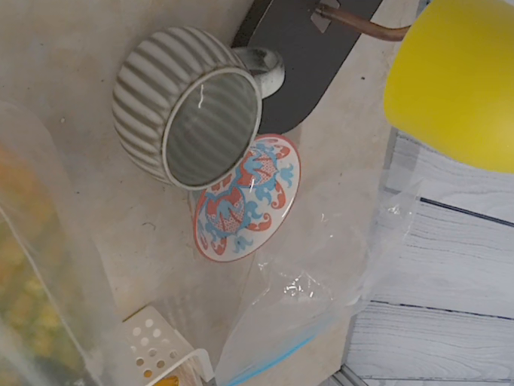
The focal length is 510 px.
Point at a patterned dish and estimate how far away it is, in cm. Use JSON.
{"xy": [243, 208], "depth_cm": 47.6}
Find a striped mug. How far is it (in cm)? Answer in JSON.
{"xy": [193, 86], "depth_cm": 31.9}
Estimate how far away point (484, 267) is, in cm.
65.2
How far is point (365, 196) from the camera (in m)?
0.678
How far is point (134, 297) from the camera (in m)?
0.519
